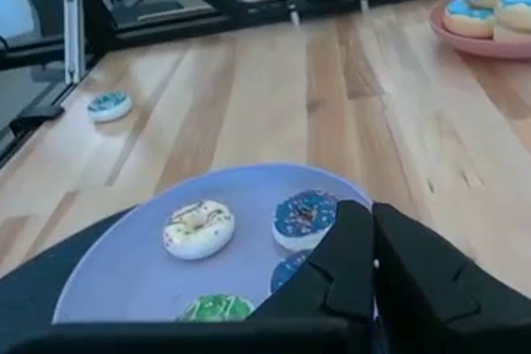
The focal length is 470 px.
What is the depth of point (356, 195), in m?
0.313
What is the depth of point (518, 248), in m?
0.286
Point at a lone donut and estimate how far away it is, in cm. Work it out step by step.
Location: (109, 105)
Endpoints: (87, 112), (131, 101)
Size in pixels = √((131 − 87)² + (112 − 101)²) = 45 px
Physical size ≈ 4.9 cm
Depth = focal length × physical size / size in pixels = 470 × 4.9 / 45 = 51.2 cm
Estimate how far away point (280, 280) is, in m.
0.263
